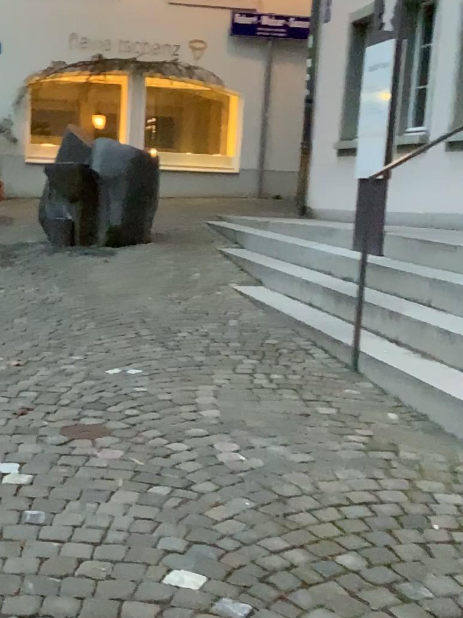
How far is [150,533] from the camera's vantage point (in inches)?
115

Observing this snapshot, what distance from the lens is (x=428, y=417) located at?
166 inches

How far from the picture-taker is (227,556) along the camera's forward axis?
9.19 feet

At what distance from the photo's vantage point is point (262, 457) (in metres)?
3.65

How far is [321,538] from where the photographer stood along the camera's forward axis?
117 inches

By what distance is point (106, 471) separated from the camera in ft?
11.2

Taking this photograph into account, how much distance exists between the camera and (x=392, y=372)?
4714 millimetres
